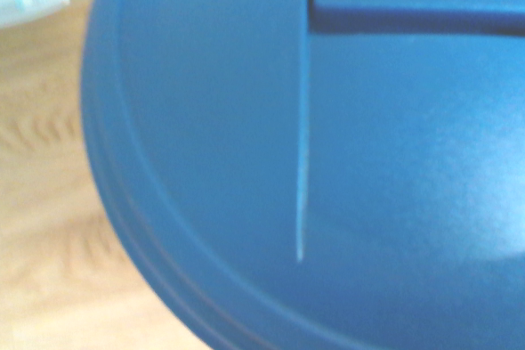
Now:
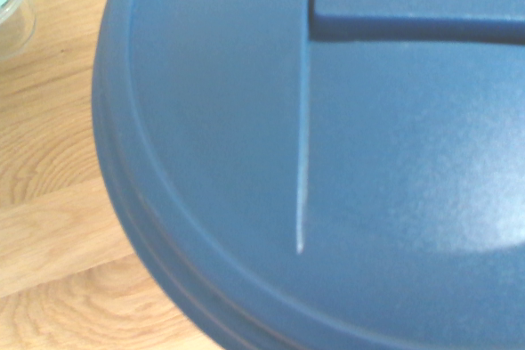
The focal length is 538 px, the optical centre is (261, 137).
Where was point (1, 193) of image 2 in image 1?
[75, 124]
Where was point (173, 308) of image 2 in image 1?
hidden
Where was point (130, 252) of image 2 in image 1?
hidden
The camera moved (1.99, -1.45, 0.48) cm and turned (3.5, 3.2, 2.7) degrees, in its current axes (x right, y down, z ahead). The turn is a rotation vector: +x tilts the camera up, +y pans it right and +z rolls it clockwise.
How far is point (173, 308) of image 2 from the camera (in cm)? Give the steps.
In image 1: hidden, so can't triangulate
Estimated depth ≈ 28.5 cm
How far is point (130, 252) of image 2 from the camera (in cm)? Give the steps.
In image 1: hidden, so can't triangulate
Estimated depth ≈ 29.6 cm
